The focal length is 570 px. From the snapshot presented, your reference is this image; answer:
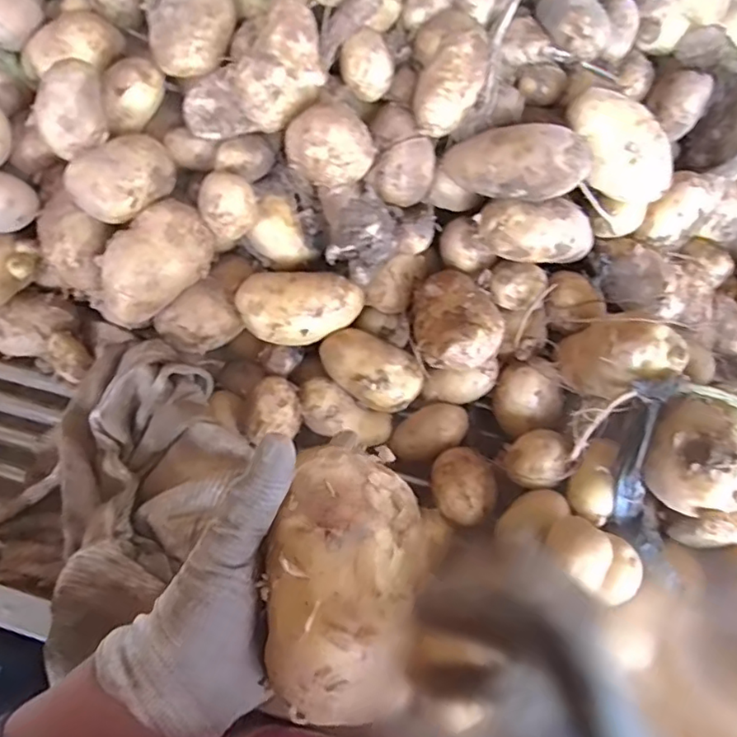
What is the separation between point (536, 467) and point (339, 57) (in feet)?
1.224

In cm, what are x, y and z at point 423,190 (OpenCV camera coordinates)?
(4.7, -15.2, 48.8)

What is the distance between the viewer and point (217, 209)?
1.494 feet

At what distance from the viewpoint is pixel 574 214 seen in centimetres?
46.8

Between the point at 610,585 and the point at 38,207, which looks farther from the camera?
the point at 38,207

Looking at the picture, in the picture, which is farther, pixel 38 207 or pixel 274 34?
pixel 38 207

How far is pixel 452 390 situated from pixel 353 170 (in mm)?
205

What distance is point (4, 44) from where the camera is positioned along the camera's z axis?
46.8cm

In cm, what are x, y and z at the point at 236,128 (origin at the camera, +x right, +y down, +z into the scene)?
(-11.0, -20.0, 47.8)

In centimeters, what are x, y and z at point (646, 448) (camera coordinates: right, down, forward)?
(20.4, 5.9, 42.1)

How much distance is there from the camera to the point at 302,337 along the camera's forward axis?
0.486m

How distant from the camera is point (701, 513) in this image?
0.400 metres

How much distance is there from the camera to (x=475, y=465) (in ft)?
1.542

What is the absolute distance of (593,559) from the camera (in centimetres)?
39.5

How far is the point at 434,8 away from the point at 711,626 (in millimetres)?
538

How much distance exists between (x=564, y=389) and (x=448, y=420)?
104mm

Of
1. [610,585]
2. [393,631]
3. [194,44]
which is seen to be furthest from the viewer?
[194,44]

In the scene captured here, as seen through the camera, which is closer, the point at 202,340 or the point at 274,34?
the point at 274,34

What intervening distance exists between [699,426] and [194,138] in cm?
44.9

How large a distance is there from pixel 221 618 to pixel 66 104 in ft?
1.258

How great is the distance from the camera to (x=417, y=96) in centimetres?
45.7

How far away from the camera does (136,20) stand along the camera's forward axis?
51.6cm

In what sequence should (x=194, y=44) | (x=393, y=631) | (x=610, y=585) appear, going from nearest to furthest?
(x=393, y=631) < (x=610, y=585) < (x=194, y=44)
